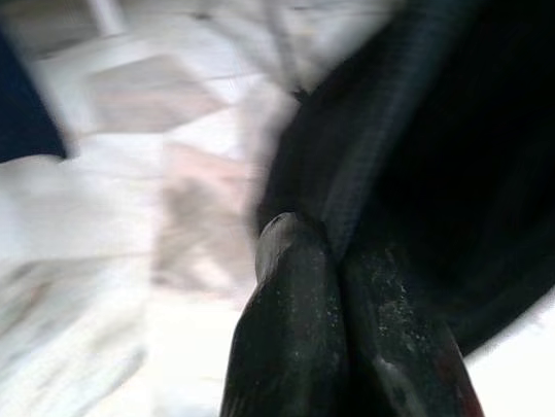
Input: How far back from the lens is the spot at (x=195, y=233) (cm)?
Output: About 84.9 centimeters.
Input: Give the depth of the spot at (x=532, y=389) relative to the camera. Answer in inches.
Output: About 29.0 inches.
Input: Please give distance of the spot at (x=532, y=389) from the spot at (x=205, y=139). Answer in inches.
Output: 32.9 inches
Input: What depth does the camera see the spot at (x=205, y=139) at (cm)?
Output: 96.0 centimeters or so.
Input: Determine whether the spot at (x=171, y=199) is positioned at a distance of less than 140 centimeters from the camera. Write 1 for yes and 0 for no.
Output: 1
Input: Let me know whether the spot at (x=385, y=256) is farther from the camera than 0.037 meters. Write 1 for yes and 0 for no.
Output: 1
